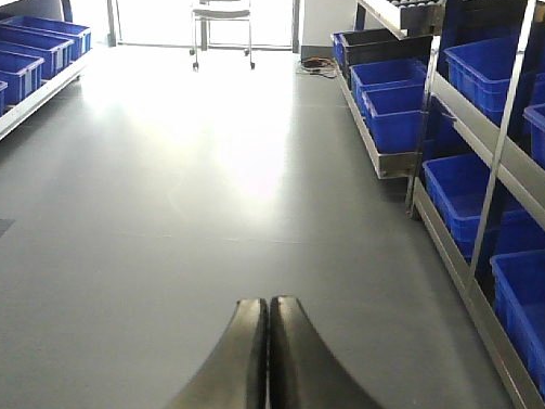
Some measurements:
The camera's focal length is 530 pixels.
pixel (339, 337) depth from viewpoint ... 5.0 ft
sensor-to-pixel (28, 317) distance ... 5.3 ft
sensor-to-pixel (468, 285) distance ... 4.9 ft
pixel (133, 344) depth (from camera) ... 5.0 ft
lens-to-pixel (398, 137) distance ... 7.0 ft
